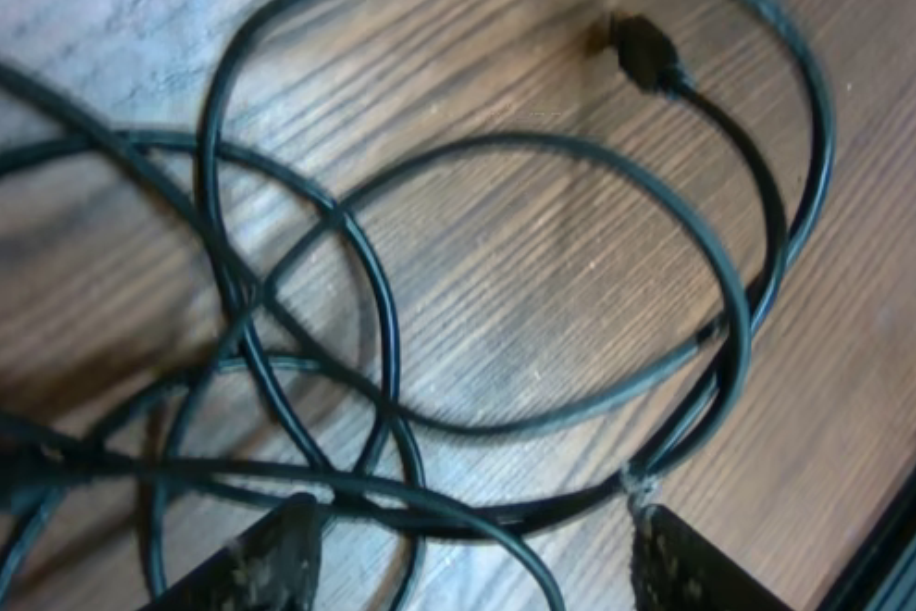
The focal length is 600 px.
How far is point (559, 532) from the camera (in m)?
0.224
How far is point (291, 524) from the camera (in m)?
0.082
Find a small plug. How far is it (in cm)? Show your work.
Position in the image: (646, 54)
Opposite edges: (622, 68), (670, 41)
Span in the image = √((670 - 622)² + (68 - 41)²) = 55 px
Real span ≈ 1.7 cm
Distance from the camera = focal length × real span / span in the image = 600 × 1.7 / 55 = 18.5 cm
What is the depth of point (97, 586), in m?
0.150
